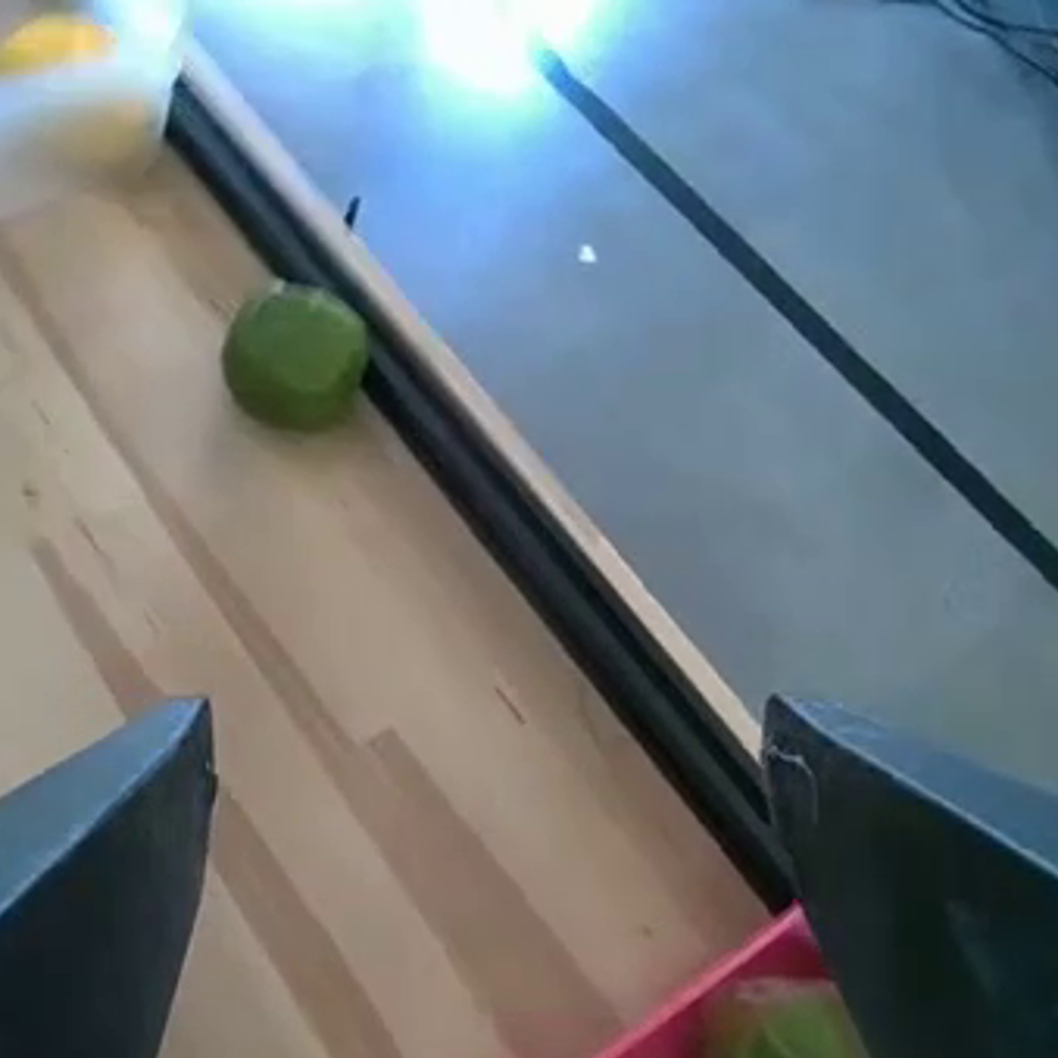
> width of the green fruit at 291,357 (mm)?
50
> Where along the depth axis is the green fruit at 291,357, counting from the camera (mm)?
356
